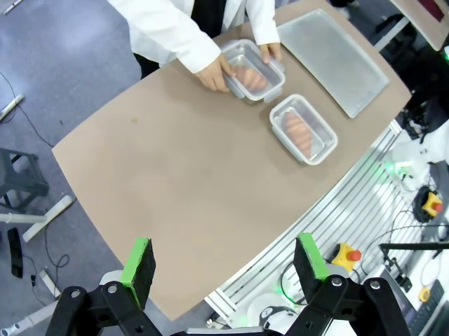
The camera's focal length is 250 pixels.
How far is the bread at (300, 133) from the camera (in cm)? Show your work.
Physical span ~ 11.7 cm
Endpoints: (283, 116), (311, 145)
Apparent span = sqrt((311 - 283)**2 + (145 - 116)**2) = 40 px
Distance from the camera = focal length * physical span / apparent span = 250 * 11.7 / 40 = 73.1 cm
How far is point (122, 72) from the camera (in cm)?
163.5
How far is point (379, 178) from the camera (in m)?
0.881
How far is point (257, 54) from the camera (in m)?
0.700
